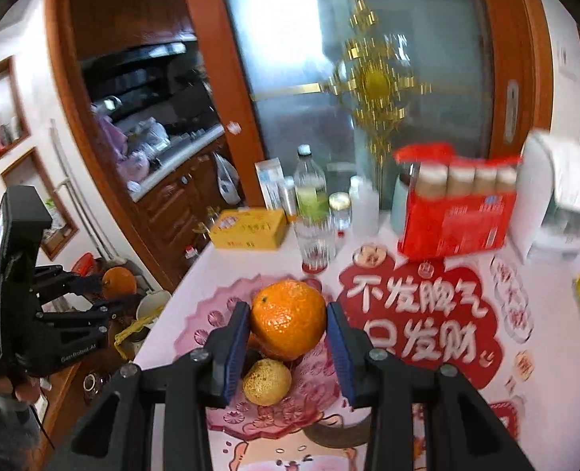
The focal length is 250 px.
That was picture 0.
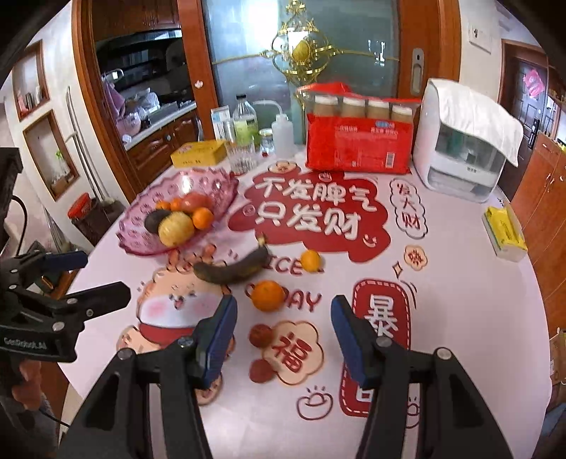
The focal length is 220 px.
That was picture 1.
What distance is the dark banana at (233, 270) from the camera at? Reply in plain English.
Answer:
I'd say 32.2 centimeters.
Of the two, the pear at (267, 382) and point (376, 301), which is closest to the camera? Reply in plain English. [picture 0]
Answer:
Should be the pear at (267, 382).
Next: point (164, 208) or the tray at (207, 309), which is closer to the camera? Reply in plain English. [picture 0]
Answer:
Should be the tray at (207, 309).
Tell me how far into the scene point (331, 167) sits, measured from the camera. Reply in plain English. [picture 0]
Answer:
Its depth is about 59.6 centimeters.
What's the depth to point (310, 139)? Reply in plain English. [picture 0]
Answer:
The depth is 58.5 centimeters.
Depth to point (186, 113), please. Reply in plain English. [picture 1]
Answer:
Point (186, 113) sits about 147.3 centimeters away.
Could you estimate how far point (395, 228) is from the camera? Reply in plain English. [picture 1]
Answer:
Roughly 39.2 centimeters.
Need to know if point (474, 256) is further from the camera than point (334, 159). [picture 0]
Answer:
No
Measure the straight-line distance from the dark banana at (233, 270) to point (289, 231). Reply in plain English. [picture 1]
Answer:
Straight line: 13.7 centimeters.
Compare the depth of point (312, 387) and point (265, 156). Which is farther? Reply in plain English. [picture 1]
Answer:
Point (265, 156) is the more distant one.
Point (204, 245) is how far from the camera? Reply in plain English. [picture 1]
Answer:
The depth is 39.9 centimeters.
